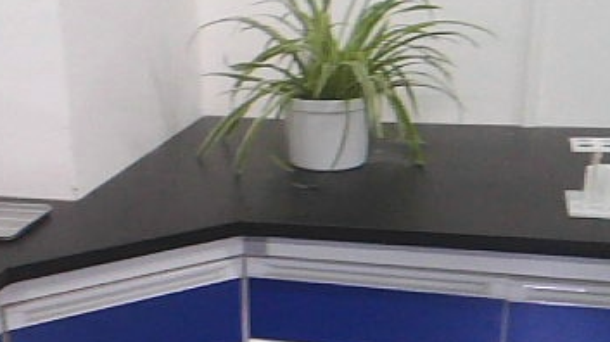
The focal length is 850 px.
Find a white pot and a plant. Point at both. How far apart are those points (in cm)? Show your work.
White pot: pixel (327, 130), depth: about 149.0 cm
Plant: pixel (374, 54), depth: about 150.4 cm
Difference in the image plane: about 15.9 cm
Depth difference = 150.4 - 149.0 = 1.4 cm
Straight-line distance = sqrt(difference in the image plane^2 + depth difference^2) = sqrt(15.9^2 + 1.4^2) = 16.0 cm
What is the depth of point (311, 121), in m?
1.489
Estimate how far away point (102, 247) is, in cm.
118.8
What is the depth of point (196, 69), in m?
1.937
